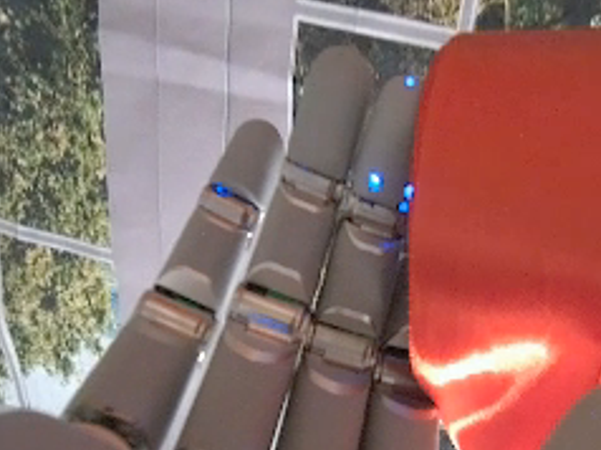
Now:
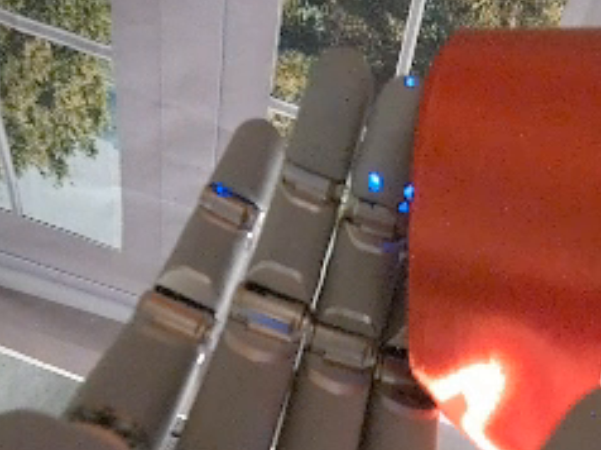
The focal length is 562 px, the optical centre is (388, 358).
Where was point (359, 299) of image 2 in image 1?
moved
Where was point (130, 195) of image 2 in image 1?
hidden
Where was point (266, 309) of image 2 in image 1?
moved
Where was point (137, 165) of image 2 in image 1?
hidden
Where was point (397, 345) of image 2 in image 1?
moved
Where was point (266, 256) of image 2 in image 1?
moved
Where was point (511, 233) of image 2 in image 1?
moved
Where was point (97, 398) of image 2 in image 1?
on the gripper
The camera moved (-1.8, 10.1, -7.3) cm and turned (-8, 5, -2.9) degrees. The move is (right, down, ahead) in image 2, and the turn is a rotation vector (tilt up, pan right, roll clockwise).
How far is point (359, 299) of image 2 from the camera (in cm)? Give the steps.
Match in image 1: it moved, so can't triangulate
Depth by eye: about 11.7 cm
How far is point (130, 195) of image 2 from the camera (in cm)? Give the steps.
Match in image 1: hidden, so can't triangulate
Depth by eye: about 60.9 cm
